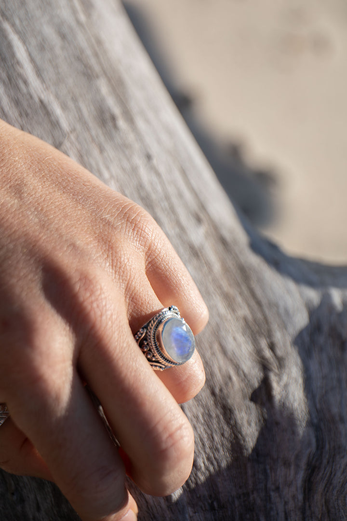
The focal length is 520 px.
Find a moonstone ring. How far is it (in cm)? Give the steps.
Pixel: (166, 339)
Edges: (165, 368), (167, 307)
Apparent span = sqrt((167 - 165)^2 + (368 - 307)^2) = 61 px
True span ≈ 1.7 cm
Distance from the camera = focal length * true span / apparent span = 520 * 1.7 / 61 = 14.5 cm
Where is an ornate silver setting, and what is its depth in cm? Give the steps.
Pixel: (155, 339)
Edges: (154, 369), (162, 309)
Apparent span = sqrt((162 - 154)^2 + (369 - 309)^2) = 61 px
True span ≈ 1.6 cm
Distance from the camera = focal length * true span / apparent span = 520 * 1.6 / 61 = 13.6 cm
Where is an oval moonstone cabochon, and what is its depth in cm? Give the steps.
Pixel: (178, 339)
Edges: (171, 318), (184, 362)
Apparent span = sqrt((184 - 171)^2 + (362 - 318)^2) = 46 px
True span ≈ 1.2 cm
Distance from the camera = focal length * true span / apparent span = 520 * 1.2 / 46 = 13.6 cm
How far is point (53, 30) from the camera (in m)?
0.189
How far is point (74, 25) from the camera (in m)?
0.193
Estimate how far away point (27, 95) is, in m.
0.179
